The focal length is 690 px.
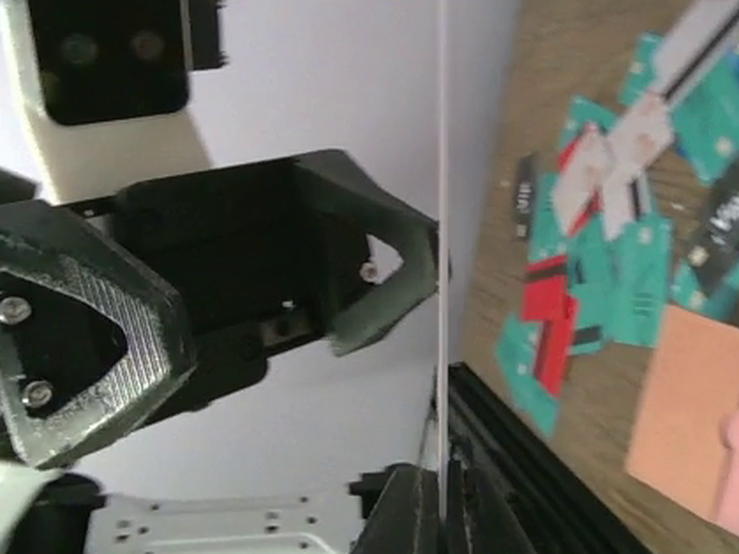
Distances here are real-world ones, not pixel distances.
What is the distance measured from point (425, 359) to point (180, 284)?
0.684m

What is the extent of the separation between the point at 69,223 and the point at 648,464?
1.128 ft

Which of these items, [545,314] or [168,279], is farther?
[545,314]

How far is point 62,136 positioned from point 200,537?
0.385 meters

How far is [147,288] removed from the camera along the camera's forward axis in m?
0.137

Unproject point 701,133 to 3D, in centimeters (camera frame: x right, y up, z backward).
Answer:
(20.8, 9.0, -41.3)

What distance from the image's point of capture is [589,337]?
0.520 m

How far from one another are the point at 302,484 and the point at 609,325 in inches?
20.41

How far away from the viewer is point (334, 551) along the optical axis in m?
0.515

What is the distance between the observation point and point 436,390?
877 mm

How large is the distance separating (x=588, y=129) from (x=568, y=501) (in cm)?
29.8

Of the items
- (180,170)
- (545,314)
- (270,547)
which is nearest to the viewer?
(180,170)

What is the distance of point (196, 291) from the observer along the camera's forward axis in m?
0.214

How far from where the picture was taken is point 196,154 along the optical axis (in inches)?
8.83

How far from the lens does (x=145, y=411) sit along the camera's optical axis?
0.496ft

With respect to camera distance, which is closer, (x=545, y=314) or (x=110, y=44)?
(x=110, y=44)

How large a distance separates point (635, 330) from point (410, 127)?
16.81 inches

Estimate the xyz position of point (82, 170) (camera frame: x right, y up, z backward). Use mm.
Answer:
(-83, 31, -207)

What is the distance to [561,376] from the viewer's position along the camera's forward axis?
0.555 m

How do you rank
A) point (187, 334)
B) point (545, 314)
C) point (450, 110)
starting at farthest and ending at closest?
point (450, 110)
point (545, 314)
point (187, 334)

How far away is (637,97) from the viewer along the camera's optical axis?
48.7 cm

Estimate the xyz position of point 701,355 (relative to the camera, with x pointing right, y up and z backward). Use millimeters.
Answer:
(180, -43, -359)

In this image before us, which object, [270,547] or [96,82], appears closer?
[96,82]
